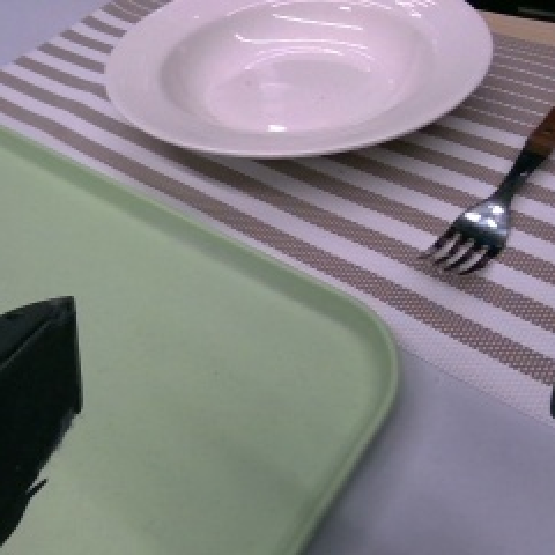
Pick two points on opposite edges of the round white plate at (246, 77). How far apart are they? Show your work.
Real size ≈ 19.2 cm
Edge pixels: (107, 78), (479, 78)
Apparent size = 479 − 107 = 372 px
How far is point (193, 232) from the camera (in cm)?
22.6
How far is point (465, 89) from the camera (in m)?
0.23
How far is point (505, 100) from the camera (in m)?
0.28
